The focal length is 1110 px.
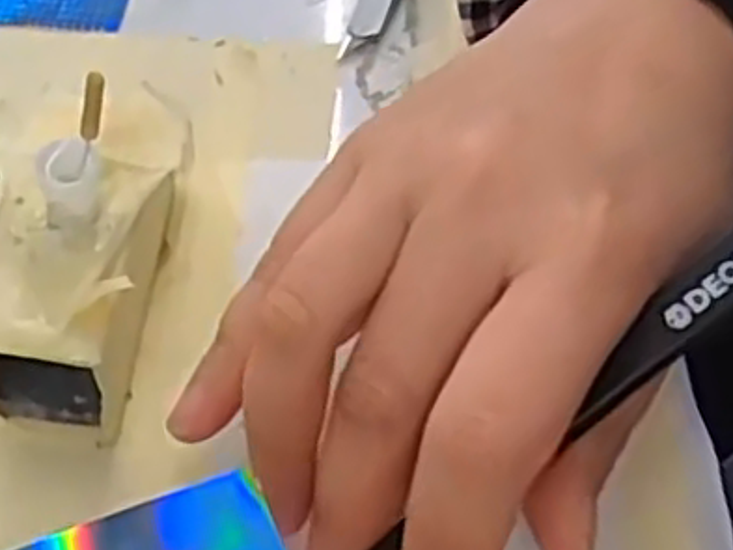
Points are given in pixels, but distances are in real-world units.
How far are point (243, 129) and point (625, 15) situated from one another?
11.4 cm

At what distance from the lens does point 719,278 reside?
20.4 centimetres

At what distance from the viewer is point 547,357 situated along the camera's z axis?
7.55 inches

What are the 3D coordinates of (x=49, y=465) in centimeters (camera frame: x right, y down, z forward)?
(-7.1, 4.2, 24.6)

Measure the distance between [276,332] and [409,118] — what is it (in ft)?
0.182

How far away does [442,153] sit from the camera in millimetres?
211

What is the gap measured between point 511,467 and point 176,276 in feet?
0.388

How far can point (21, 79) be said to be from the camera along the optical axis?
315 mm

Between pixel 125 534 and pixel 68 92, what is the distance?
0.497 feet

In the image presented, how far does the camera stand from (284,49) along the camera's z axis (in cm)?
33.6

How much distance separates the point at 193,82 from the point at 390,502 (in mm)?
157

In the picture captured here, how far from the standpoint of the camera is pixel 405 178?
0.703 feet

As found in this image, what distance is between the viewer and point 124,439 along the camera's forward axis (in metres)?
0.251

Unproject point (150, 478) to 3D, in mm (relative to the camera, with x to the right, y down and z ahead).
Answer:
(-48, 44, 245)

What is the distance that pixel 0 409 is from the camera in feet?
0.817

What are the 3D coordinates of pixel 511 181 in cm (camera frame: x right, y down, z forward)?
(2.5, -1.7, 20.4)

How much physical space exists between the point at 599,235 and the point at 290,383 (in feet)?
0.201

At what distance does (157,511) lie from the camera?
15.8cm
